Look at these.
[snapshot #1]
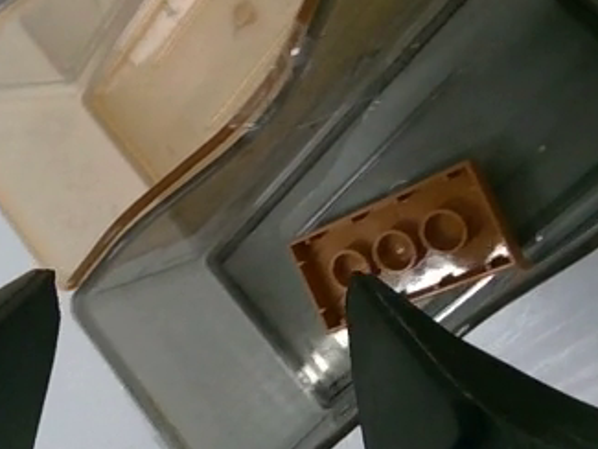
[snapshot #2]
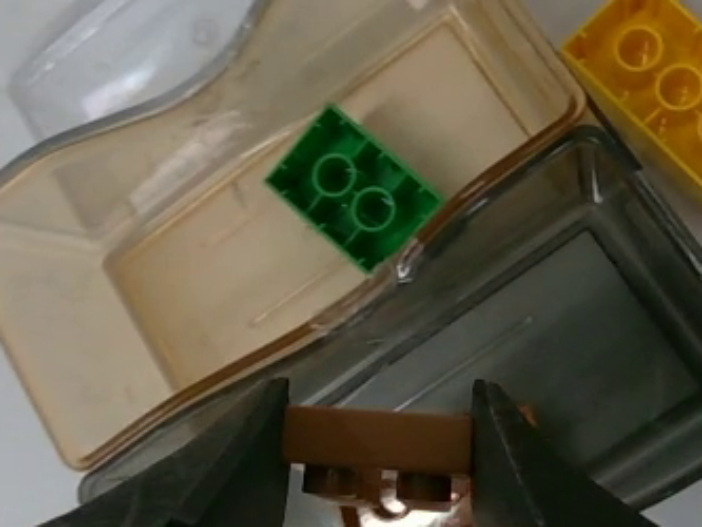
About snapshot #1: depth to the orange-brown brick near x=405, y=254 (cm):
21.8
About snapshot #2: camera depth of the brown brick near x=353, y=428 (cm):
13.5
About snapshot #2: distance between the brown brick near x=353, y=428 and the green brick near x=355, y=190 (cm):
12.3
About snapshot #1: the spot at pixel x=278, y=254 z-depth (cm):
25.0
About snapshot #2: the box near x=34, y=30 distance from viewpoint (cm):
31.7
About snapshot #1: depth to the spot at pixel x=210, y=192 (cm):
21.7
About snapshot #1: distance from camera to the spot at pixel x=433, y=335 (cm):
11.0
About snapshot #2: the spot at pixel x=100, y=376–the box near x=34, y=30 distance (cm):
14.5
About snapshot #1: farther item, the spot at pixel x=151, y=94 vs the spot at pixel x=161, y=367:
spot at pixel x=151, y=94
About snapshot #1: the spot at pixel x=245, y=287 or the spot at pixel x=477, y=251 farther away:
spot at pixel x=245, y=287
